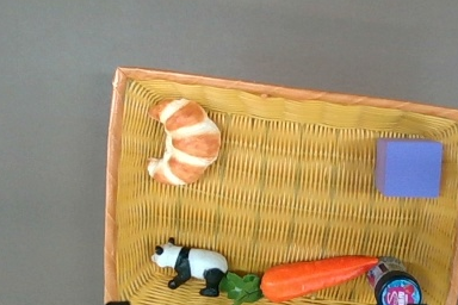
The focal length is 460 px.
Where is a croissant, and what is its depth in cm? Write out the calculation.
Pixel: (193, 139)
Edges: (183, 184), (185, 99)
Span in pixels = √((185 - 183)² + (184 - 99)²) = 85 px
Physical span ≈ 9.6 cm
Distance = focal length × physical span / span in pixels = 460 × 9.6 / 85 = 52.0 cm
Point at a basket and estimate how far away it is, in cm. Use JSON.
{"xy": [286, 195], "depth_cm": 56.6}
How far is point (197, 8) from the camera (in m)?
0.55
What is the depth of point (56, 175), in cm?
56.5
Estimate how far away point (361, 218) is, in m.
0.57
